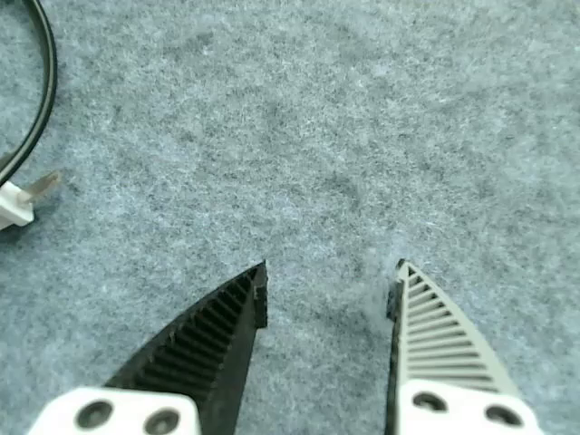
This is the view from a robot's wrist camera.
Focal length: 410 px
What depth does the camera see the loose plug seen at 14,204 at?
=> 5in
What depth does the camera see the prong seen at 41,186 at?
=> 5in
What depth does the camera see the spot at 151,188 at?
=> 5in
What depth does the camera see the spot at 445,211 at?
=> 5in
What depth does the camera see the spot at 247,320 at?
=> 4in
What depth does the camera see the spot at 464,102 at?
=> 5in
